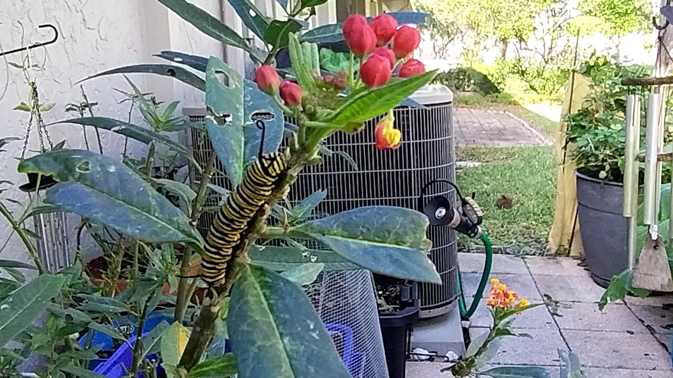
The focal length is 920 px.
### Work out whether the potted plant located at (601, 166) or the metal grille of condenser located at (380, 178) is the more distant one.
the potted plant

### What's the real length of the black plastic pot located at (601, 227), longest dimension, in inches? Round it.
roughly 14 in

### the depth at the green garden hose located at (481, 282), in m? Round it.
roughly 2.84 m

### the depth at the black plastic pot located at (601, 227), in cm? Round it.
roughly 312 cm

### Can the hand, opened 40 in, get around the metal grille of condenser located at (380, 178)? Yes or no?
yes

